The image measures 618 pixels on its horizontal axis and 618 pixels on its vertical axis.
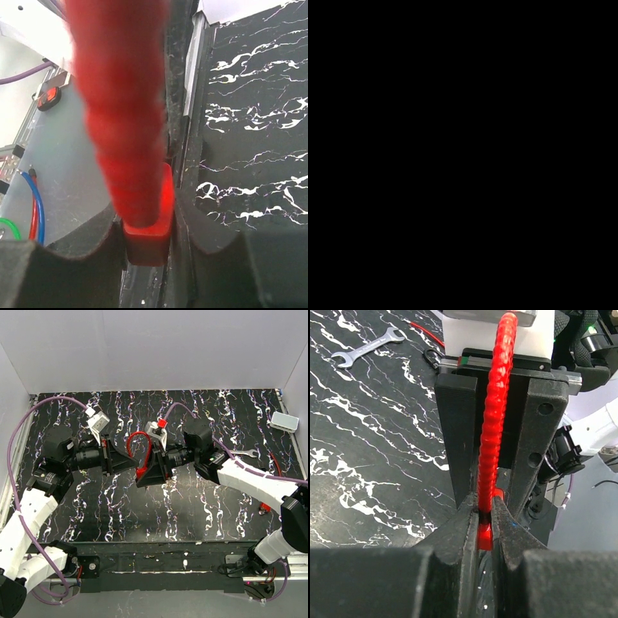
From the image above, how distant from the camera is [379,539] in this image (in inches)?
15.95

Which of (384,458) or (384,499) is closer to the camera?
(384,499)

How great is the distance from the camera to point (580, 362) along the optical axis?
8.74 inches

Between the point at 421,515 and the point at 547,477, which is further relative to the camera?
the point at 547,477

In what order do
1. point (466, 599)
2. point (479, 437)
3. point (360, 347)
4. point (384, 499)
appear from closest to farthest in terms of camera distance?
point (466, 599)
point (479, 437)
point (384, 499)
point (360, 347)

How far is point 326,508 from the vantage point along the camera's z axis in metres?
0.390

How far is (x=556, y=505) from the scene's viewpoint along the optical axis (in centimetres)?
62.2

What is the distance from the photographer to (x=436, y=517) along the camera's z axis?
1.522 ft

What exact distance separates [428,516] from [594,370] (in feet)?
1.080

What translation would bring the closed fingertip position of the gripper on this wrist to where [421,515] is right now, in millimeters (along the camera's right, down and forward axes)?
(-79, 64, 304)

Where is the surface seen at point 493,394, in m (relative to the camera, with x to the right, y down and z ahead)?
(0.011, -0.024, 0.097)

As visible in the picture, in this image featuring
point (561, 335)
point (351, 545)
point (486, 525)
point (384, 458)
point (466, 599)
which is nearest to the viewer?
point (466, 599)

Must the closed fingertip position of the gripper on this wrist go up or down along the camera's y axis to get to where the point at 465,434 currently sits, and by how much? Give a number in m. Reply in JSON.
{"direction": "up", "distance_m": 0.036}

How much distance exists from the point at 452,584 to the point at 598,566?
26 mm

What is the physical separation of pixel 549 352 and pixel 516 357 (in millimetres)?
18

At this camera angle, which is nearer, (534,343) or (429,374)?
(534,343)

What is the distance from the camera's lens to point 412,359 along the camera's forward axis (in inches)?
23.76

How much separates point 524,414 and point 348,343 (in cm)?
50.3

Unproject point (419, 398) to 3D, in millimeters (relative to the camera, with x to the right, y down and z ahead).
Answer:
(-87, -131, 563)

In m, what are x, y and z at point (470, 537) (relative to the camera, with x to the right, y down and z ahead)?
(0.002, 0.023, 0.088)

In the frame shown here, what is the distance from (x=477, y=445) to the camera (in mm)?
168

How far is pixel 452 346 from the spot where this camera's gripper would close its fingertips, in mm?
85

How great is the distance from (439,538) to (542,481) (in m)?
0.554

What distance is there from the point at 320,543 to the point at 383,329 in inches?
17.73

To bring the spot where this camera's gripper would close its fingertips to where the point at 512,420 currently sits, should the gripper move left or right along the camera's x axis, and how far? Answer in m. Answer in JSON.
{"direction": "right", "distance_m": 0.019}

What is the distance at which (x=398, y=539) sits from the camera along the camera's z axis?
0.418 metres

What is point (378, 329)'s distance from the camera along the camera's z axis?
1.945 feet
